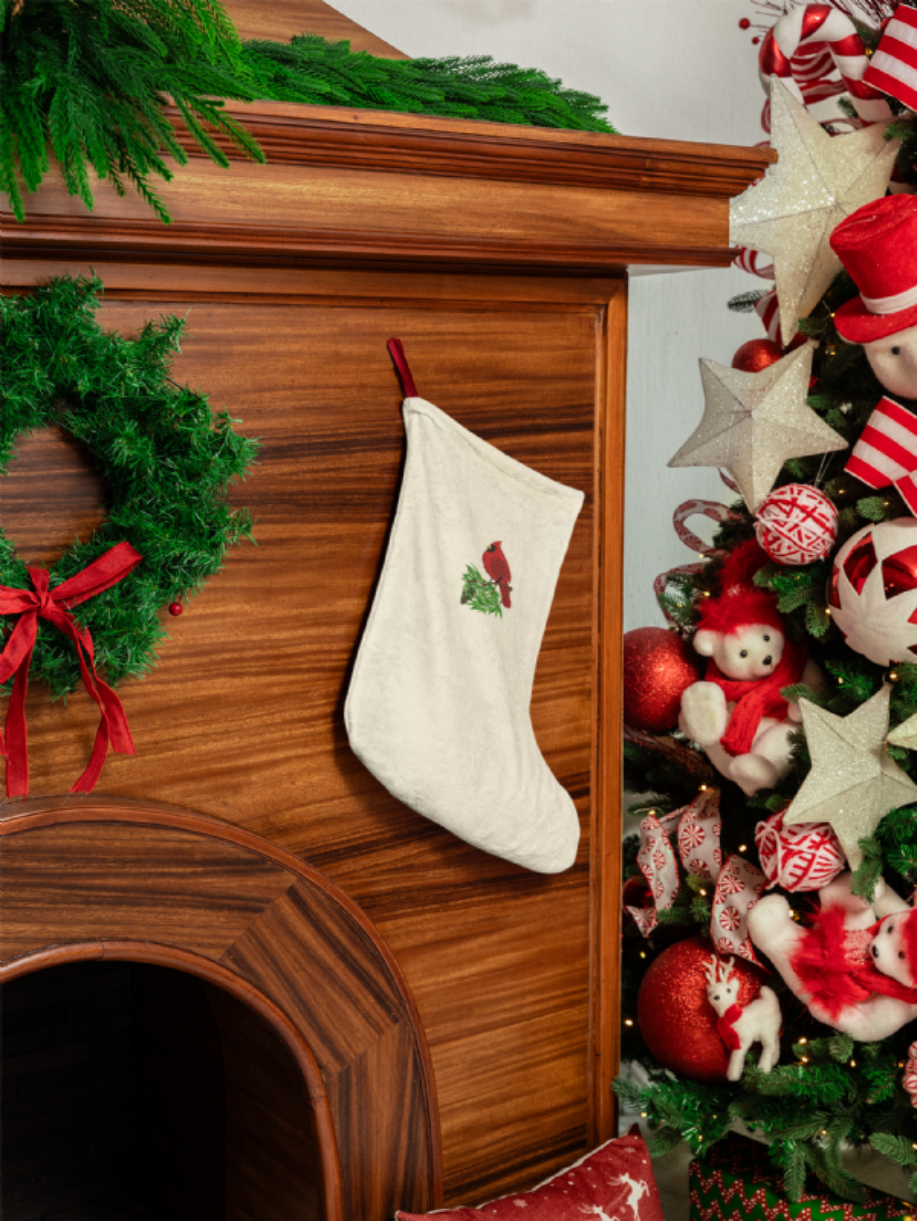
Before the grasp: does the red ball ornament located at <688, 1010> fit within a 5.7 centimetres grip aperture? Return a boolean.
false
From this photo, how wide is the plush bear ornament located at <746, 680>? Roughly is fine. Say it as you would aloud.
fourteen centimetres
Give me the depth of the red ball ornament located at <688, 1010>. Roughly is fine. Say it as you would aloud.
one hundred sixty-seven centimetres
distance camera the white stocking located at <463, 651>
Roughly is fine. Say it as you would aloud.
one hundred forty-six centimetres
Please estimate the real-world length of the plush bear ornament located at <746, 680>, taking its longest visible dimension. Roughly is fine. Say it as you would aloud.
twenty-five centimetres
